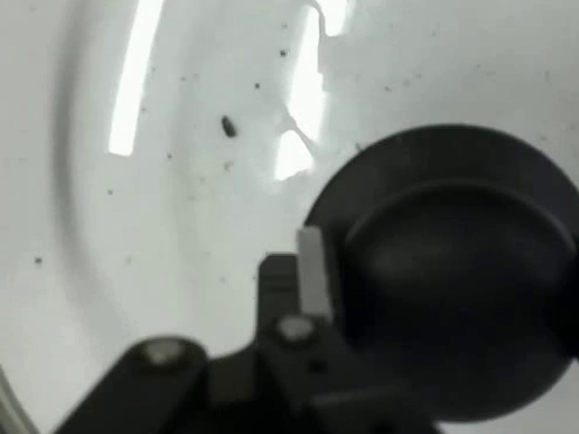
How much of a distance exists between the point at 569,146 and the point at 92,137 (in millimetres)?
150

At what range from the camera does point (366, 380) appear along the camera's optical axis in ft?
0.38

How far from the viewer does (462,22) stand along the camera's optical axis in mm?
256

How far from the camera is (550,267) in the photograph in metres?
0.15

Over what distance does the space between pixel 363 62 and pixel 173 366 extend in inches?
6.50

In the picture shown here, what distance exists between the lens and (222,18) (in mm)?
259

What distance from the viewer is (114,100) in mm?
269

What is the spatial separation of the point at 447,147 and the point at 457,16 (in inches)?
3.97

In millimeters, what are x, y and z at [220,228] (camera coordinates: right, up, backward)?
(-23, -4, -280)

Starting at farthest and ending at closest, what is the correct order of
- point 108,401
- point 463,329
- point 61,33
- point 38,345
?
1. point 38,345
2. point 61,33
3. point 463,329
4. point 108,401

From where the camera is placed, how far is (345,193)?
0.559 ft

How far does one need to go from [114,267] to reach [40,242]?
26 millimetres

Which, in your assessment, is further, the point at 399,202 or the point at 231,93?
the point at 231,93

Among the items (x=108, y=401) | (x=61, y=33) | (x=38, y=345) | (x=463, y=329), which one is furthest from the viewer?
(x=38, y=345)

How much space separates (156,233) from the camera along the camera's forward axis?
0.28 m

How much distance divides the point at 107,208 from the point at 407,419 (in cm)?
19.7

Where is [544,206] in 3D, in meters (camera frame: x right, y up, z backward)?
(0.048, 0.002, -0.161)

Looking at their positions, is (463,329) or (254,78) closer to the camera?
(463,329)

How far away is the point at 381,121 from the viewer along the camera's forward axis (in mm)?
266

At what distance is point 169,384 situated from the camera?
0.11 metres

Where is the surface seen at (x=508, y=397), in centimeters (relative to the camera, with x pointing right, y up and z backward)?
(4.0, -3.3, -15.7)

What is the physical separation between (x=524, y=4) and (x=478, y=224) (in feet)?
0.41
